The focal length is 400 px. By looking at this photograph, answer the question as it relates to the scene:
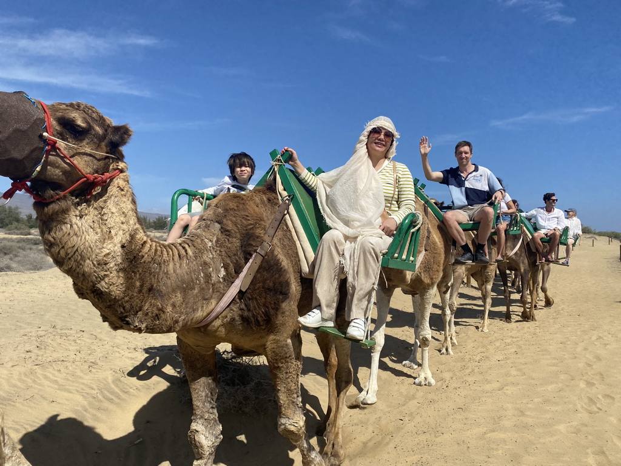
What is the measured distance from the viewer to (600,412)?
4.47 meters

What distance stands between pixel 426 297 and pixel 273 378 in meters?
3.32

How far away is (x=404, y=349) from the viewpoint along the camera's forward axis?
310 inches

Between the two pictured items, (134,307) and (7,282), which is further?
(7,282)

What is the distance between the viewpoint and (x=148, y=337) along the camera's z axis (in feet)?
23.1

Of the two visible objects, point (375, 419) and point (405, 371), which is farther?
point (405, 371)

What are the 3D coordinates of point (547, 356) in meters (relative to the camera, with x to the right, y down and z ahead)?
(3.83, 1.99, 6.52)

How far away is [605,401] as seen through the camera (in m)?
4.74

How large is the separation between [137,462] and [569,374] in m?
5.55

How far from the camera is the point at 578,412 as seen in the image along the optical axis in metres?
4.46

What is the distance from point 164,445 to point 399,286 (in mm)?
3353

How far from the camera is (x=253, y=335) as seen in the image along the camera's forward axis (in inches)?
113

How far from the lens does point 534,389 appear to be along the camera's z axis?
17.0 ft

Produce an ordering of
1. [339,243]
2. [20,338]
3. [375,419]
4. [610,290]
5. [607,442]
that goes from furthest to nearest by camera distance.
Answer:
[610,290]
[20,338]
[375,419]
[607,442]
[339,243]

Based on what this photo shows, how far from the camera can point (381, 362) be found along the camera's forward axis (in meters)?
6.93

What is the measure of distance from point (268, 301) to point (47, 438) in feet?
9.94

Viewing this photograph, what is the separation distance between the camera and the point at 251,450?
4293mm

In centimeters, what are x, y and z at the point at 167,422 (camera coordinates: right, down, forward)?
(-163, 215, 459)

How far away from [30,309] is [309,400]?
21.4ft

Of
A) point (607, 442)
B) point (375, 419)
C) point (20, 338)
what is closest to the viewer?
point (607, 442)

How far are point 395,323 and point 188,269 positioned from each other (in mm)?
8327

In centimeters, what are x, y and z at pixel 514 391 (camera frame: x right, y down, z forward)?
(260, 202, 515)

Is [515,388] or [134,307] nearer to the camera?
[134,307]
